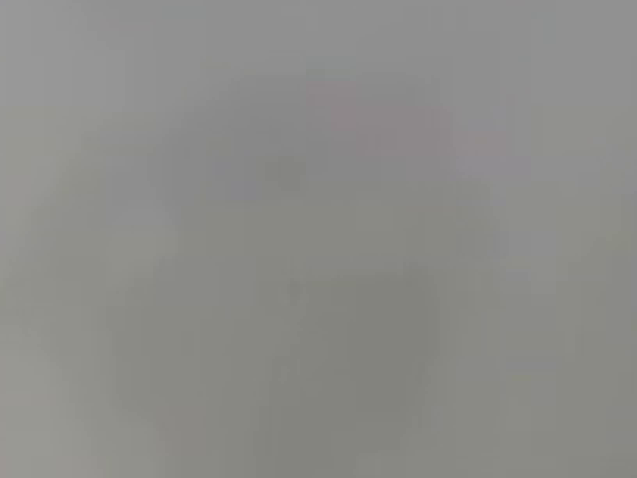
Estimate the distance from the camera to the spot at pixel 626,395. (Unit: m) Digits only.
0.357
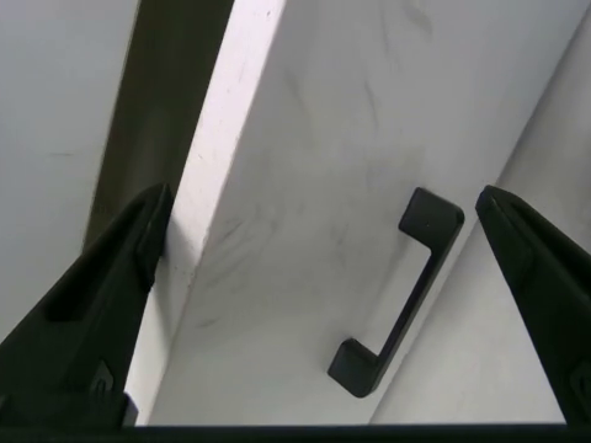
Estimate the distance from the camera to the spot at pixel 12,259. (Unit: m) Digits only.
0.120
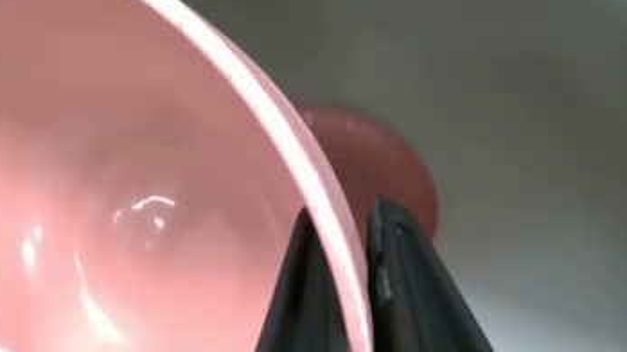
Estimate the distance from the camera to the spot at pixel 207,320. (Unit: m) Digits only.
0.149
